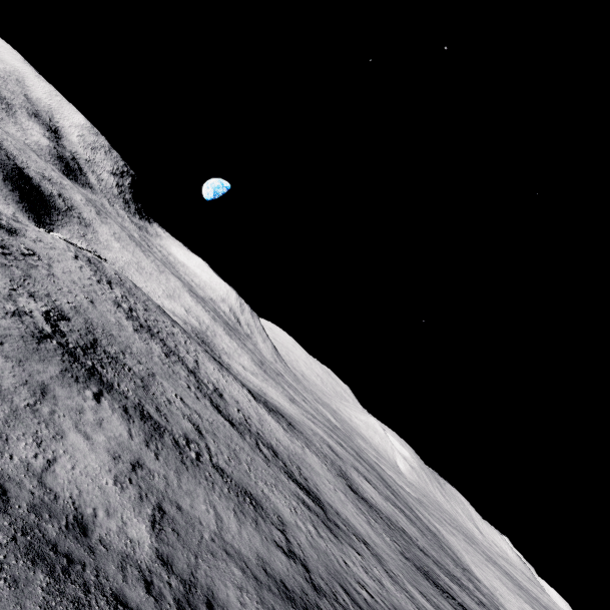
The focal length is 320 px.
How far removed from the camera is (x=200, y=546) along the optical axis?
10302mm

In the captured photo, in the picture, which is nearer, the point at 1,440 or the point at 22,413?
the point at 1,440

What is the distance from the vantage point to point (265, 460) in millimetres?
25719

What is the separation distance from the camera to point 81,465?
380 inches

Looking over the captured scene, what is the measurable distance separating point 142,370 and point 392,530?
3848 cm

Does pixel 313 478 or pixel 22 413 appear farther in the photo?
pixel 313 478

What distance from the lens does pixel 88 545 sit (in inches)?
290

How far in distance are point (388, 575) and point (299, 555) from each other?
12.3 m

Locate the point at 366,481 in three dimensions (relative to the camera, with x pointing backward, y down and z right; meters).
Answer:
(-63.69, 35.56, 12.13)

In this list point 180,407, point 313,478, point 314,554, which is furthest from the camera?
point 313,478

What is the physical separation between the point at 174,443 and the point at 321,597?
9204mm

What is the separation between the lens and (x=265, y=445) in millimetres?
30322

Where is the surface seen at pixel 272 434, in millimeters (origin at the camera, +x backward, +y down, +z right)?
(-36930, 15157, -3793)

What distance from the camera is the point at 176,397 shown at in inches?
899

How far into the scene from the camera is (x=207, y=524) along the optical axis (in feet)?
38.7

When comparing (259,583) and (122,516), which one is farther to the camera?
(259,583)

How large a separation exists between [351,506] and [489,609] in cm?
3250

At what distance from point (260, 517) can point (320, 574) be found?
11.9 ft

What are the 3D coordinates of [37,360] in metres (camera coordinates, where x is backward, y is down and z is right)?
(-13.15, 2.34, -11.15)

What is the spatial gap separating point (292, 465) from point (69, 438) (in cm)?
2501

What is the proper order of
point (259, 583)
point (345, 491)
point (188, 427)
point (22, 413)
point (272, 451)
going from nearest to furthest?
point (22, 413)
point (259, 583)
point (188, 427)
point (272, 451)
point (345, 491)

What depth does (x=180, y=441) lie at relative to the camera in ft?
54.0

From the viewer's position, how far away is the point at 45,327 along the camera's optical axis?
16.8 meters
